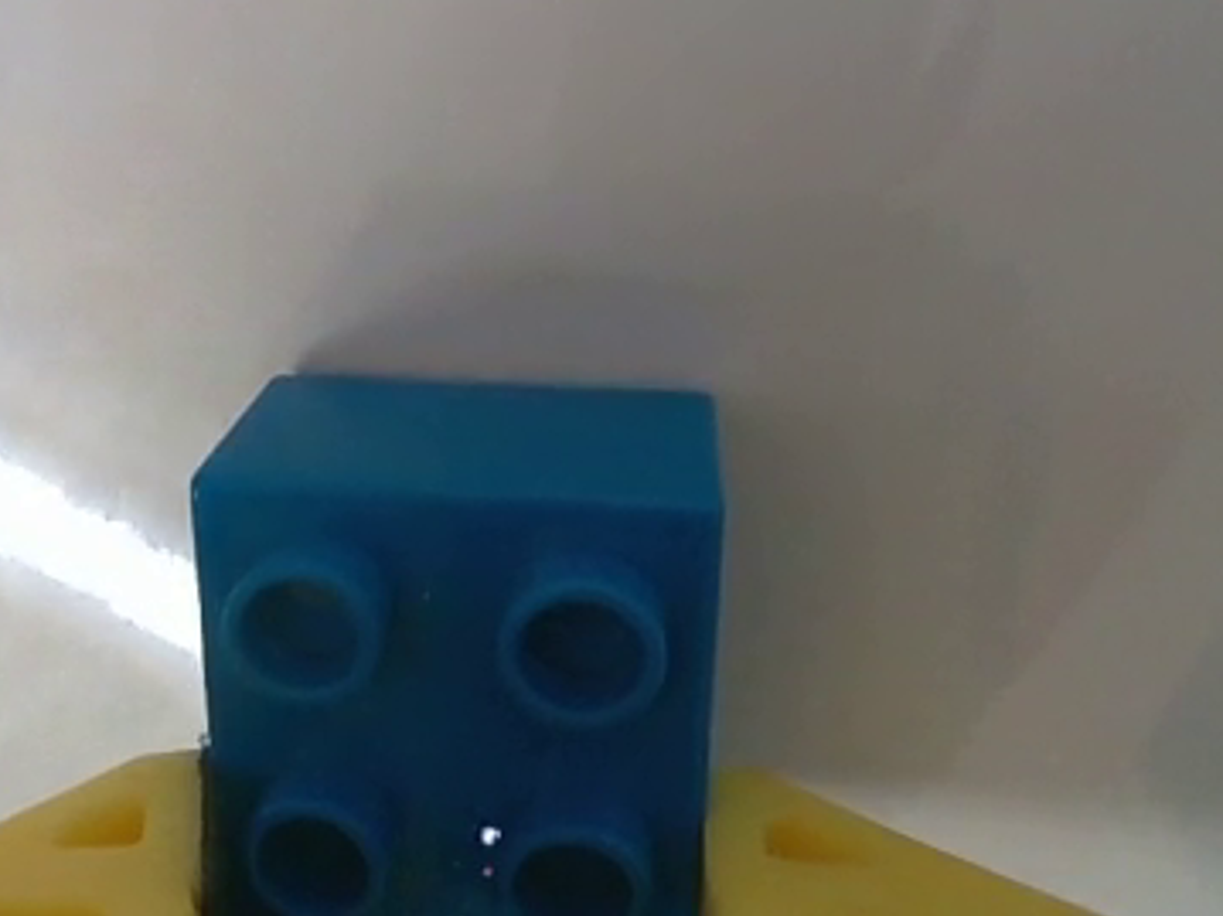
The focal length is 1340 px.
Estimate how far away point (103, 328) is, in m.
0.099
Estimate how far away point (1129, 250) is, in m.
0.085
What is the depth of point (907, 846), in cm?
7.8
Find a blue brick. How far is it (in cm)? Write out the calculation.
Location: (458, 580)
Opposite edges: (206, 776), (706, 776)
Apparent span = 706 - 206 = 500 px
Physical span ≈ 3.0 cm
Depth = focal length * physical span / apparent span = 1340 * 3.0 / 500 = 8.0 cm
